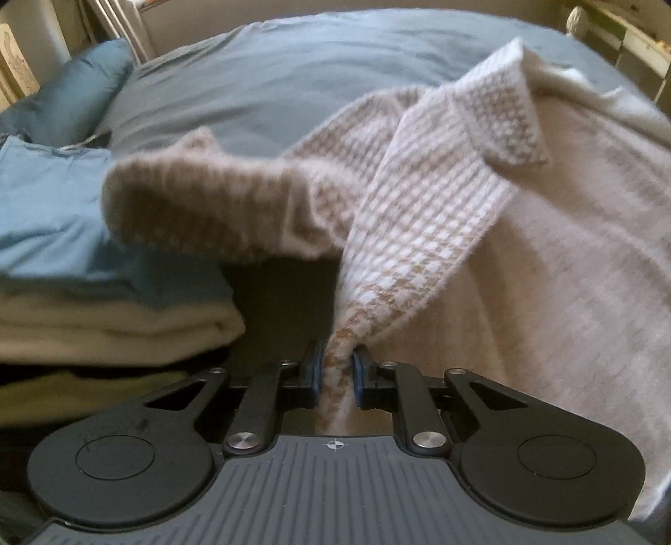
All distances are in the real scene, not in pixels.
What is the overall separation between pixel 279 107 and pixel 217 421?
39.3cm

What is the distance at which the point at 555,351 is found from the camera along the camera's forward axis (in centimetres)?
19.3

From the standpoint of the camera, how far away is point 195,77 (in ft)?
1.530

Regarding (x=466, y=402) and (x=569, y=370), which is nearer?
(x=466, y=402)

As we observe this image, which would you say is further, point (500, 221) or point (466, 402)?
point (500, 221)

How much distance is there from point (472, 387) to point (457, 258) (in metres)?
0.087

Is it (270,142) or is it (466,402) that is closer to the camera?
(466,402)

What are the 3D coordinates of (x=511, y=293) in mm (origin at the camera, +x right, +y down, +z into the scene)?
(138, 9, 218)

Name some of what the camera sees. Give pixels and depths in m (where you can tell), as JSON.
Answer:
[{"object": "collar", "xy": [503, 122]}, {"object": "sleeve", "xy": [196, 201], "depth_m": 0.152}, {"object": "houndstooth sweater", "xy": [419, 234]}, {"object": "blue bed", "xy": [268, 79], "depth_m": 0.409}]

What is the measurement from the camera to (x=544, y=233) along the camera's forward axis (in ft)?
0.779

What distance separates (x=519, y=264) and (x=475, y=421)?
0.665ft

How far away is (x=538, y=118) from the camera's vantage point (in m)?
0.315

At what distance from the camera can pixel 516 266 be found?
227 mm

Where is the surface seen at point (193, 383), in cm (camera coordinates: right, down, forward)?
(-4.6, 3.3, 9.0)

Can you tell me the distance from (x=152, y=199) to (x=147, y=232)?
2.0 cm

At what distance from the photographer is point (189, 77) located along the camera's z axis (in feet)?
1.553

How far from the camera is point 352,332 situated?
139 mm

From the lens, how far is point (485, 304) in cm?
21.6
